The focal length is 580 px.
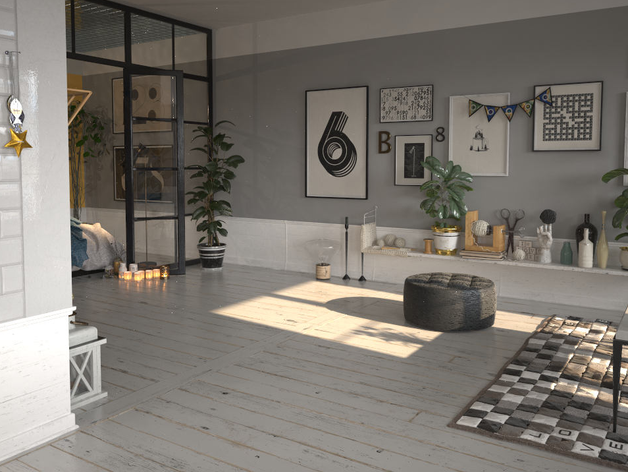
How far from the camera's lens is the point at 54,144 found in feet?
8.62

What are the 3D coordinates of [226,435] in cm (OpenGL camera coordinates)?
(-41, -93, -280)

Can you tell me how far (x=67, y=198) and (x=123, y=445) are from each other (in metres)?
1.16

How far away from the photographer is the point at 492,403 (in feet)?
10.2

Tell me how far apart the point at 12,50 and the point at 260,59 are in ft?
15.8

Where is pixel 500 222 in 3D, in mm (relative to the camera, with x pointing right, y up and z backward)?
(1806, 133, -5643)

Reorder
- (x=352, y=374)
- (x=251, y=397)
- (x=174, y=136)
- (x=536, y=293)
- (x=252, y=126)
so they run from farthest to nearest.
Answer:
(x=252, y=126) → (x=174, y=136) → (x=536, y=293) → (x=352, y=374) → (x=251, y=397)

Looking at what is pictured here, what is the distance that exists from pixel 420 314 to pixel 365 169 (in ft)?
7.42

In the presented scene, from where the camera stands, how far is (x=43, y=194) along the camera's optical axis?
2.60 meters

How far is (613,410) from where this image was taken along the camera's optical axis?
2778 mm

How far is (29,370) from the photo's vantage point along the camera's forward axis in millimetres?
2650

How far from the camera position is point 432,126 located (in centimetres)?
590

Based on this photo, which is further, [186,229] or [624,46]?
[186,229]

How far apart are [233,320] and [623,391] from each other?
2.83 meters

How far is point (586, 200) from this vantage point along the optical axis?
521 cm

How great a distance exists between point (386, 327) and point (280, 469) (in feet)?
7.35

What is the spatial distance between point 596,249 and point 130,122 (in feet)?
15.9

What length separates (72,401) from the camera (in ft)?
10.1

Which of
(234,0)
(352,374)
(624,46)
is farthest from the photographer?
(234,0)

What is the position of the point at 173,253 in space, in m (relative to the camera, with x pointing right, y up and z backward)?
(-1.60, -0.20, -6.64)

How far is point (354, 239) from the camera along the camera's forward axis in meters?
6.54

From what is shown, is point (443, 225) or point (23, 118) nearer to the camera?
point (23, 118)

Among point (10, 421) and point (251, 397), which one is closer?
point (10, 421)
